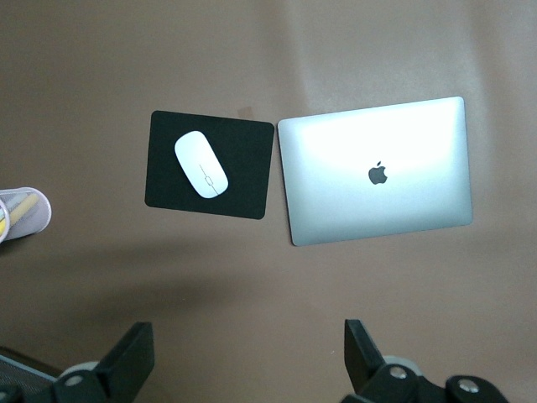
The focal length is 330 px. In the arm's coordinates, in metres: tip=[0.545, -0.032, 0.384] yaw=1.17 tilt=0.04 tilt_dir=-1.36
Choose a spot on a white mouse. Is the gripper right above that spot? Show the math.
White mouse: pixel (196, 157)
Spot straight below the gripper: (273, 215)
Error right in the image ≈ -0.121 m
Error up in the image ≈ 0.099 m
Image right, in the arm's axes = (cos(yaw), sin(yaw)) = (cos(1.17), sin(1.17)) = (0.390, 0.921)
Image up, in the arm's axes = (-sin(yaw), cos(yaw)) = (-0.921, 0.390)
Move = error right * image right + error up * image up = -0.121 * (0.390, 0.921) + 0.099 * (-0.921, 0.390) = (-0.138, -0.073) m
Goal = tip + move = (0.545, -0.032) + (-0.138, -0.073) = (0.407, -0.105) m
Distance to move = sqrt((-0.138)^2 + (-0.073)^2) = 0.156 m
Lined up (within 0.02 m)? 0.156 >= 0.02, so no
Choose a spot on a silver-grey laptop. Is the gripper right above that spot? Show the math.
Silver-grey laptop: pixel (375, 171)
Spot straight below the gripper: (273, 215)
Error right in the image ≈ 0.168 m
Error up in the image ≈ 0.072 m
Image right, in the arm's axes = (cos(yaw), sin(yaw)) = (cos(1.17), sin(1.17)) = (0.390, 0.921)
Image up, in the arm's axes = (-sin(yaw), cos(yaw)) = (-0.921, 0.390)
Move = error right * image right + error up * image up = 0.168 * (0.390, 0.921) + 0.072 * (-0.921, 0.390) = (-0.001, 0.183) m
Goal = tip + move = (0.545, -0.032) + (-0.001, 0.183) = (0.544, 0.151) m
Distance to move = sqrt((-0.001)^2 + 0.183^2) = 0.183 m
Lined up (within 0.02 m)? 0.183 >= 0.02, so no
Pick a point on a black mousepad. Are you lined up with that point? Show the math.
Black mousepad: pixel (241, 143)
Spot straight below the gripper: (273, 215)
Error right in the image ≈ -0.052 m
Error up in the image ≈ 0.122 m
Image right, in the arm's axes = (cos(yaw), sin(yaw)) = (cos(1.17), sin(1.17)) = (0.390, 0.921)
Image up, in the arm's axes = (-sin(yaw), cos(yaw)) = (-0.921, 0.390)
Move = error right * image right + error up * image up = -0.052 * (0.390, 0.921) + 0.122 * (-0.921, 0.390) = (-0.133, 0.000) m
Goal = tip + move = (0.545, -0.032) + (-0.133, 0.000) = (0.412, -0.032) m
Distance to move = sqrt((-0.133)^2 + 0.000^2) = 0.133 m
Lined up (within 0.02 m)? 0.133 >= 0.02, so no
